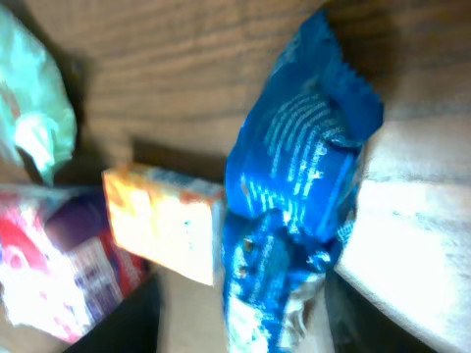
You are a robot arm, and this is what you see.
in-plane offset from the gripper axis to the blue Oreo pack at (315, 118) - Right: 23 millimetres / up: 48 millimetres.
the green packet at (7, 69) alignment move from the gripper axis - Left: 129 millimetres / up: 52 millimetres.
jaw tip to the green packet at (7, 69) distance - 181 millimetres.
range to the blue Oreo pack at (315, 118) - 90 millimetres.
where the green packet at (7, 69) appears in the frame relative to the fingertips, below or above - Above.
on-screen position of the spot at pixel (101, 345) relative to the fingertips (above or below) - Below.
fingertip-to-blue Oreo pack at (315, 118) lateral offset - Right: 23 millimetres.
